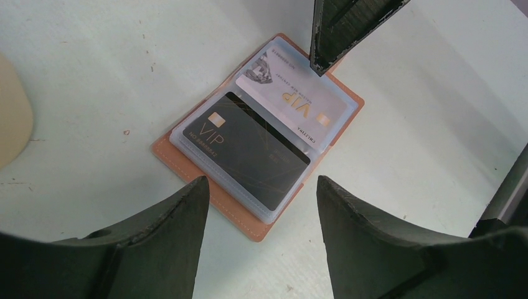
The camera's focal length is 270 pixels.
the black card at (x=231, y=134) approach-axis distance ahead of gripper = 0.055m
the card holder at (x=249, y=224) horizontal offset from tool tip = left: 0.009m
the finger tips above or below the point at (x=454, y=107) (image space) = below
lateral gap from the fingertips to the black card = left: 0.023m
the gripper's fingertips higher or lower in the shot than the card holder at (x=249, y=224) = higher
